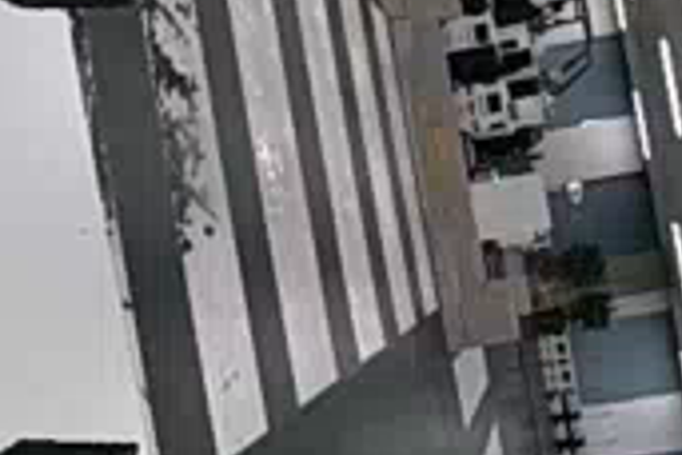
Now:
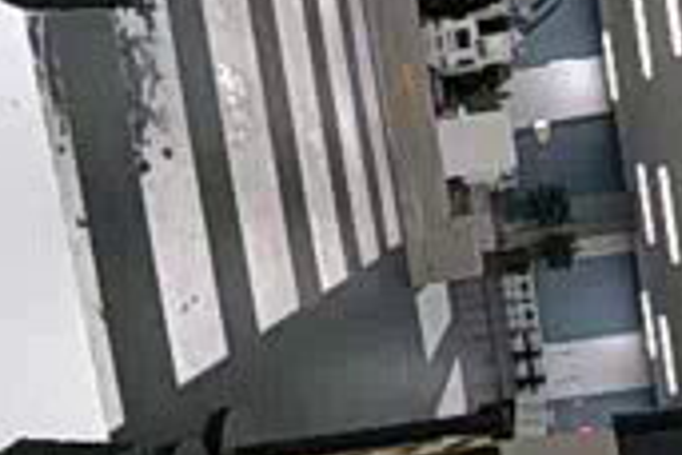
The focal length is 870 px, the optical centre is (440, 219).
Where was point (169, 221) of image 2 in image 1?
[211, 300]
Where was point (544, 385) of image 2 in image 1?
[583, 448]
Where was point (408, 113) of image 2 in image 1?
[442, 178]
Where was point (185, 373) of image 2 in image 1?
[226, 451]
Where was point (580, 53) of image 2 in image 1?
[611, 113]
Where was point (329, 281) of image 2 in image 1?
[366, 350]
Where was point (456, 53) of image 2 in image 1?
[488, 117]
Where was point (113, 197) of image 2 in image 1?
[157, 277]
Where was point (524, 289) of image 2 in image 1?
[561, 350]
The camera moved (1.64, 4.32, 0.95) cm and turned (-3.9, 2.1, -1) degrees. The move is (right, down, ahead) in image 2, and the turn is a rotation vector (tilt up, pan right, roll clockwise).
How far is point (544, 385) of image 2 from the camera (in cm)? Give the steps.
Same point in image 1: (583, 448)
Lens distortion: small
With the camera's turn undone = (583, 448) rotated by (3.9, -2.1, 1) degrees = (545, 387)
Shift in y = 387 − 385 = 2 px, too small to triangulate
Depth ≈ 1365.7 cm
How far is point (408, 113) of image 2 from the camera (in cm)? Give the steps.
Same point in image 1: (442, 178)
Lens distortion: small
With the camera's turn undone = (442, 178) rotated by (3.9, -2.1, 1) degrees = (411, 118)
Shift in y = 118 − 113 = 5 px, too small to triangulate
Depth ≈ 721.9 cm
